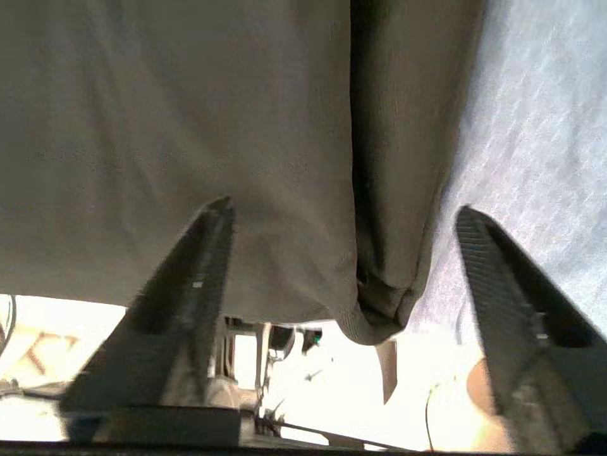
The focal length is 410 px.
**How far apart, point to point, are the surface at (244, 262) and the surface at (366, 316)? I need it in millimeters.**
78 millimeters

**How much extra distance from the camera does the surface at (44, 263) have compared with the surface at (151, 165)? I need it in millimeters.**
61 millimeters

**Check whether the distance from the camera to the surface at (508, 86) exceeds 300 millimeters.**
no

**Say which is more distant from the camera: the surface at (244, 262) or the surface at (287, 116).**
the surface at (244, 262)

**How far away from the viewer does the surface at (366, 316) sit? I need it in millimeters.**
241 millimeters

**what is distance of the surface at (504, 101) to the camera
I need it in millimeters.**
153 millimeters

